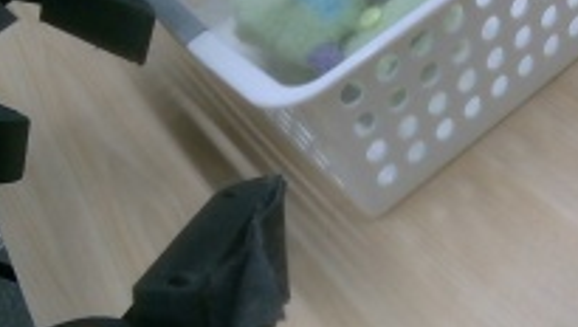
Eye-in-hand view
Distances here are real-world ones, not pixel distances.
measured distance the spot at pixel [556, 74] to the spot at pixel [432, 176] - 72 mm
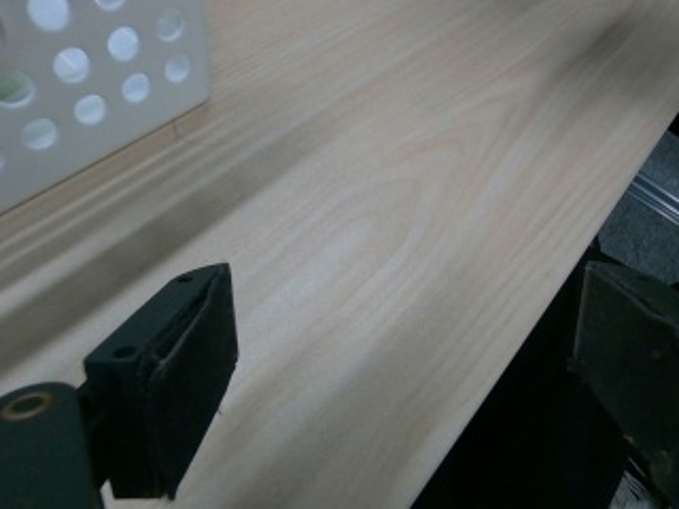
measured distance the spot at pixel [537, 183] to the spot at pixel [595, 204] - 24 mm
